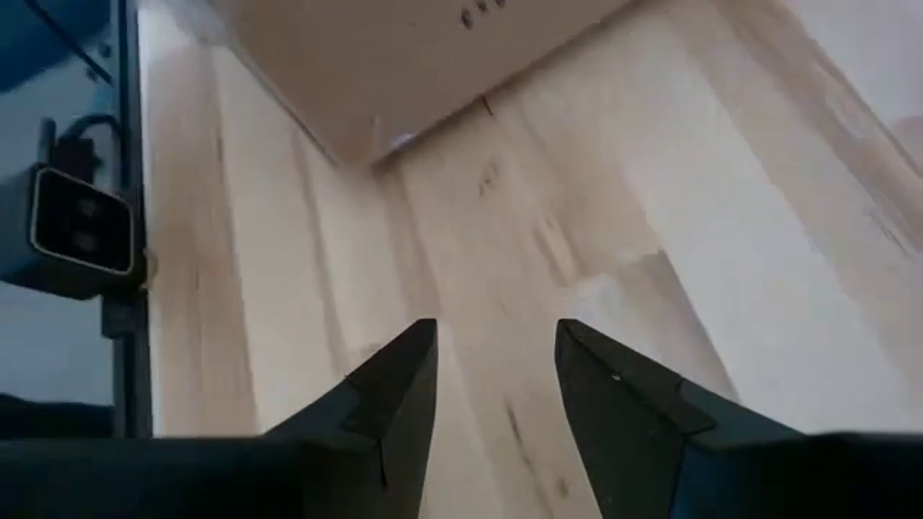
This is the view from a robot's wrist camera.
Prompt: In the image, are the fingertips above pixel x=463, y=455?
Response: yes

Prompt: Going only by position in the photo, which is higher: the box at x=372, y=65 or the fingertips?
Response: the box at x=372, y=65

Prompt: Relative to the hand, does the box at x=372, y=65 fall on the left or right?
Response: left

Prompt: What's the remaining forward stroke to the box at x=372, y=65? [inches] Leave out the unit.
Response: 3.8

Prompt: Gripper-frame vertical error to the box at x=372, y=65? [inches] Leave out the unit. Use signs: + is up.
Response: 2.5

